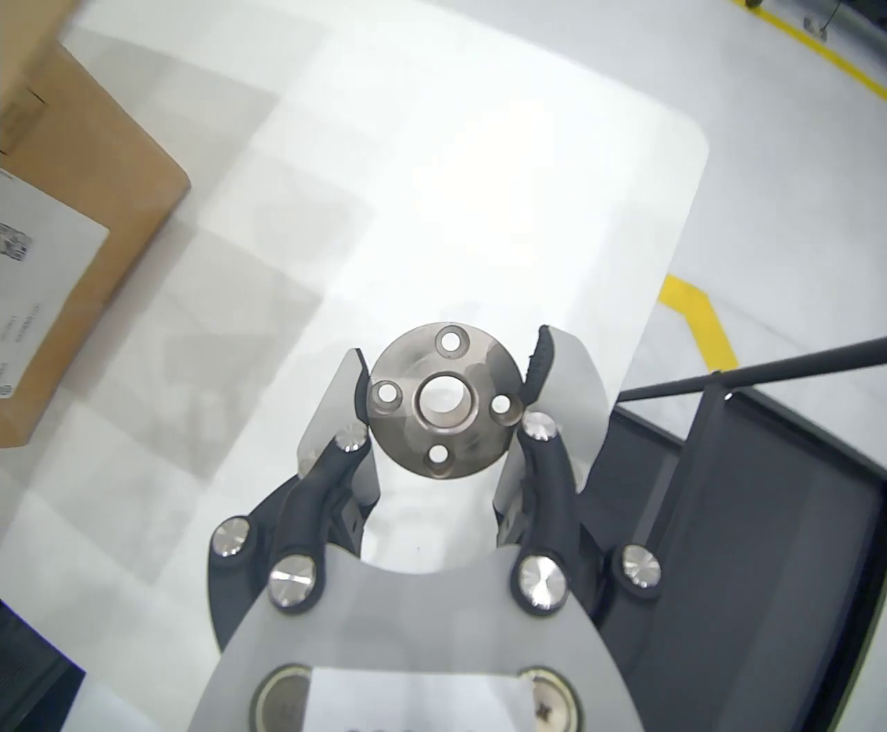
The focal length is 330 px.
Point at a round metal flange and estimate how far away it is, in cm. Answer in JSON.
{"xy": [457, 435], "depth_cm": 10.9}
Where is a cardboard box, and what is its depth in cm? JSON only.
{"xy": [87, 189], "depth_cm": 18.1}
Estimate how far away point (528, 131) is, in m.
0.255
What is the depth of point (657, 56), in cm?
106.0
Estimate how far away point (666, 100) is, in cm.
102.4
